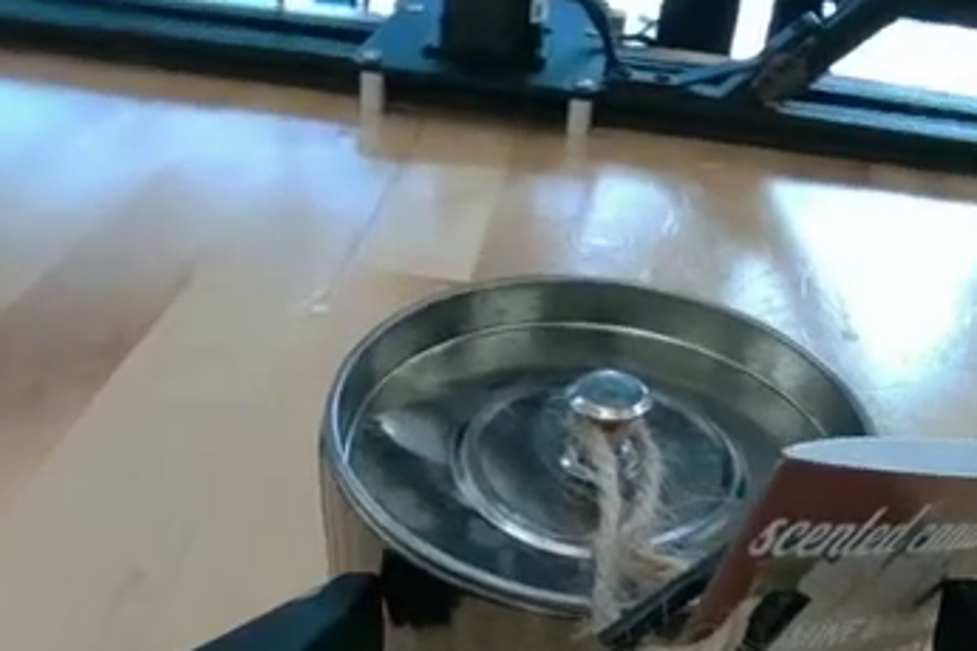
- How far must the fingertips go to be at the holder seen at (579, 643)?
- approx. 16 mm
